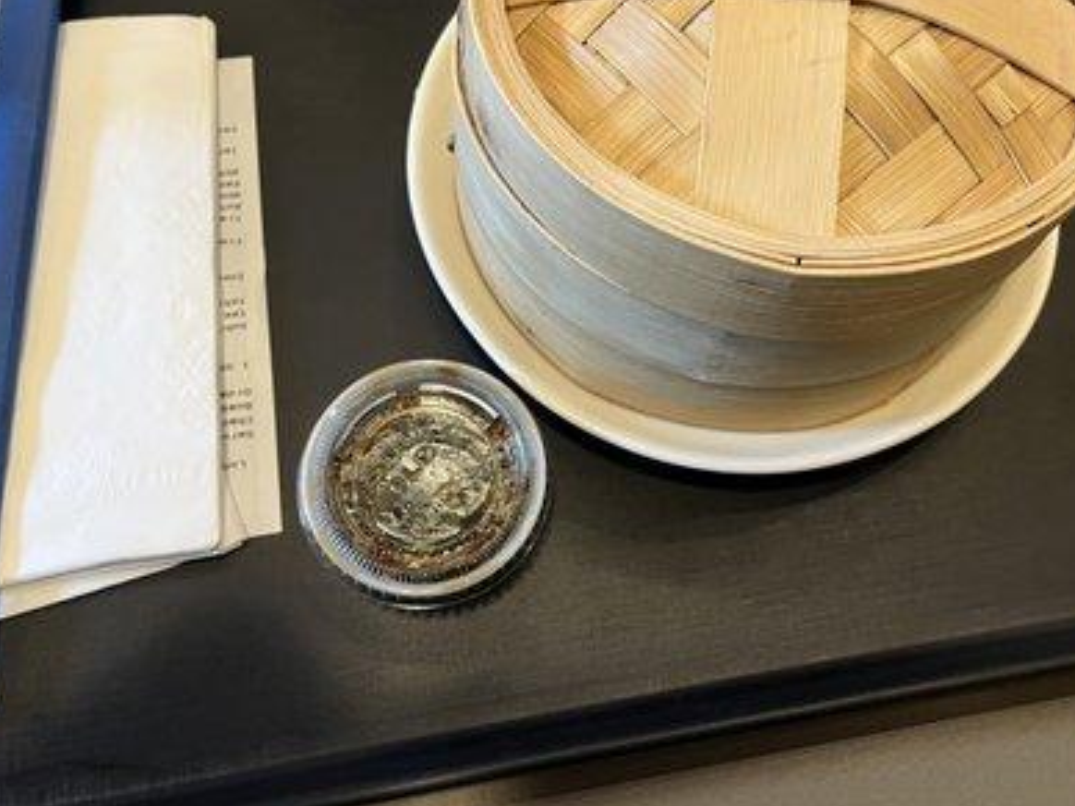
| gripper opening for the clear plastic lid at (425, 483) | 3 inches. |
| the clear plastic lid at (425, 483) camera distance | 18 inches. |
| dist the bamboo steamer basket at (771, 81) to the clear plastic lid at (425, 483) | 6 inches. |
